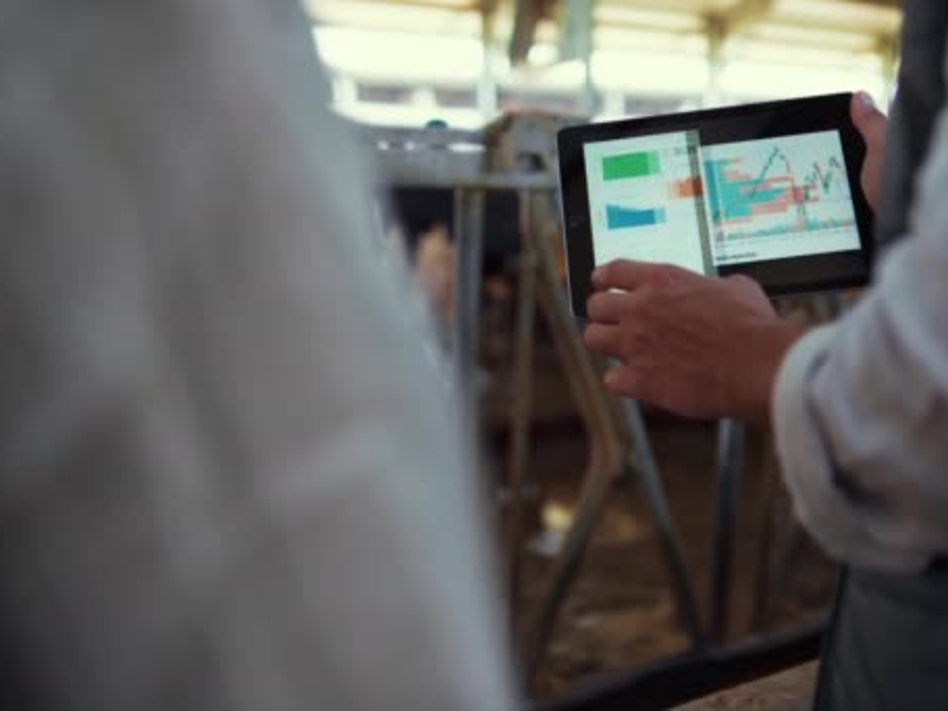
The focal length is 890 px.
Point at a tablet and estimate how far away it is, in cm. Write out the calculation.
Location: (722, 194)
Opposite edges: (564, 198), (863, 198)
Size in the image = 863 - 564 = 299 px
Real size ~ 23.0 cm
Depth = focal length * real size / size in the image = 890 * 23.0 / 299 = 68.5 cm
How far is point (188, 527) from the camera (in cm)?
25.8
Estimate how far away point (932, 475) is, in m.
0.341
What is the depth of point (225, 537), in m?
0.259
